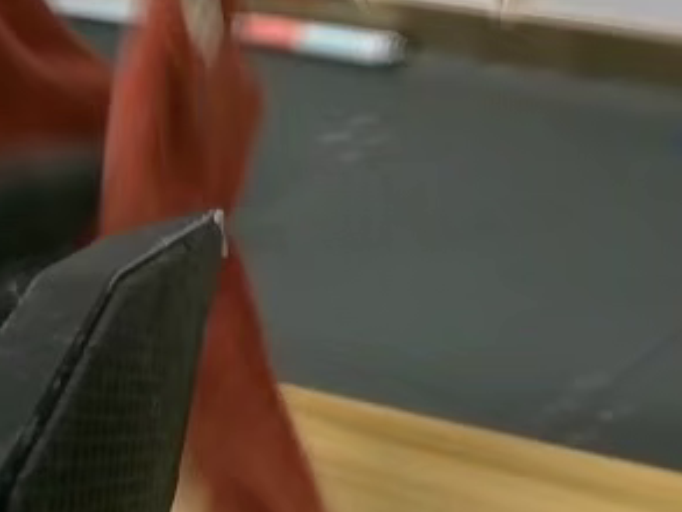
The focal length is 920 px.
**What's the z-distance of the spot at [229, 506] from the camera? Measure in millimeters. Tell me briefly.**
The camera depth at the spot at [229, 506] is 232 mm.

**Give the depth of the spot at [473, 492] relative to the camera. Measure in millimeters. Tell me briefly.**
The camera depth at the spot at [473, 492] is 322 mm.

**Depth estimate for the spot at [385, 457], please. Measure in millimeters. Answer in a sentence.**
Measured from the camera, the spot at [385, 457] is 338 mm away.

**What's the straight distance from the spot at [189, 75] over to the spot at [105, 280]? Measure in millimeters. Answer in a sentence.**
A straight line from the spot at [189, 75] to the spot at [105, 280] would be 117 mm long.

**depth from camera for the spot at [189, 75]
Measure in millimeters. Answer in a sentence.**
The image puts the spot at [189, 75] at a depth of 191 mm.

